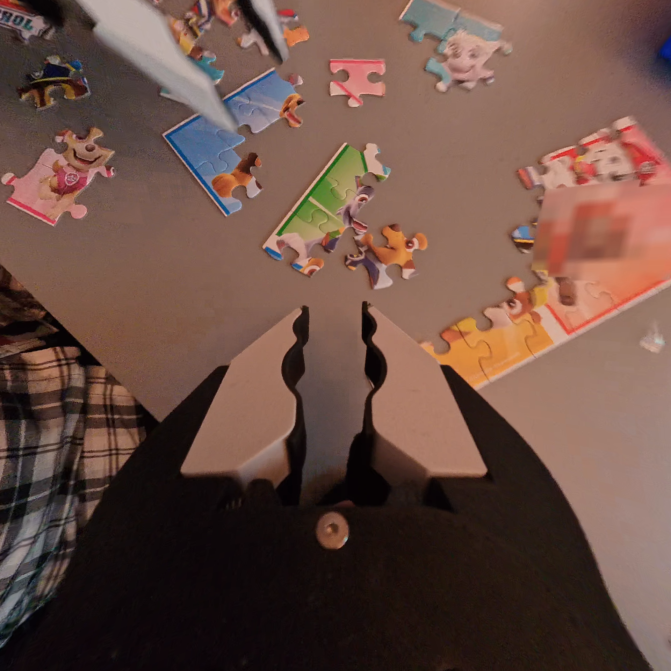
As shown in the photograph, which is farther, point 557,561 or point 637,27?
point 637,27

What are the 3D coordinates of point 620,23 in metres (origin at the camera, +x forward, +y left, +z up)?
(0.225, -0.228, 0.250)

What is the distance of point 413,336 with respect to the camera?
0.178 metres

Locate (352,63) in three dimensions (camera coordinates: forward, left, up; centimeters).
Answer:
(21.4, -1.3, 20.7)

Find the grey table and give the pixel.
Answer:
[544, 454]

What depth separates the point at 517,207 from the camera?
0.196 m

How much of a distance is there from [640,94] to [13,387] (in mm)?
529

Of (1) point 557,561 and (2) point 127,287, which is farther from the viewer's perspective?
(2) point 127,287

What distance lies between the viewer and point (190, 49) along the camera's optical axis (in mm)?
213

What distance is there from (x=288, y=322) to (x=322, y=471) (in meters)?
0.097

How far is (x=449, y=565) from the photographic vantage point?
0.149ft

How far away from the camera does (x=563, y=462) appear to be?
16.6cm

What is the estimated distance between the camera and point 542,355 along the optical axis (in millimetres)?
177

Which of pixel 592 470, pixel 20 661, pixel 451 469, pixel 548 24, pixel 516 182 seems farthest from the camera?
pixel 548 24

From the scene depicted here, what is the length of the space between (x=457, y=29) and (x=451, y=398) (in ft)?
0.990

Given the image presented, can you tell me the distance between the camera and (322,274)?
18.5cm

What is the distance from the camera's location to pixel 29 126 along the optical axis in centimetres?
19.8

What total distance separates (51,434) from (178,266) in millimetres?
187
